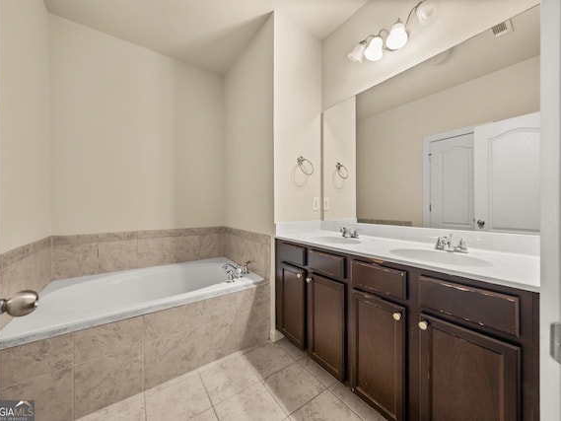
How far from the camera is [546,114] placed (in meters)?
0.37

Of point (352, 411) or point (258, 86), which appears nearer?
point (352, 411)

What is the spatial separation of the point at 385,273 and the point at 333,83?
176 cm

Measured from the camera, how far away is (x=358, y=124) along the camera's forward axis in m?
2.00

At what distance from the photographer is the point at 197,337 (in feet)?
5.49

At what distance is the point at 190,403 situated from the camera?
1.39 metres

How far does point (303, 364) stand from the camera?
5.58 ft

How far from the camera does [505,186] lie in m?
1.20

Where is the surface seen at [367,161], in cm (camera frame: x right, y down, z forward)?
(73, -41, 195)

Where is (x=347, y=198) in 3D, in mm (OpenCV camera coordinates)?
(603, -107, 2098)

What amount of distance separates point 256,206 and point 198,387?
137 cm

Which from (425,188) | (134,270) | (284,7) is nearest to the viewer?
(425,188)

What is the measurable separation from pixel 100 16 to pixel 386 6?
7.32 ft

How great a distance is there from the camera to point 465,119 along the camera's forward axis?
53.4 inches

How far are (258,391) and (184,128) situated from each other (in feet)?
8.04

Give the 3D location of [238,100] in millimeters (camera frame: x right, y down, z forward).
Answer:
(-438, -1163, 2513)

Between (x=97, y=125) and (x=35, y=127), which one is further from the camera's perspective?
(x=97, y=125)

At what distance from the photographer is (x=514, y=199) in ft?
3.84

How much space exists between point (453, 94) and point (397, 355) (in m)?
1.51

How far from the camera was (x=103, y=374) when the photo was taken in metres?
1.37

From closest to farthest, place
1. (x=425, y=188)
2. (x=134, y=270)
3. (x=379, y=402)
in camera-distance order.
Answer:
(x=379, y=402), (x=425, y=188), (x=134, y=270)

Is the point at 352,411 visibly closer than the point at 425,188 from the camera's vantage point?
Yes

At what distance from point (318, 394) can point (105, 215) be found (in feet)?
7.33
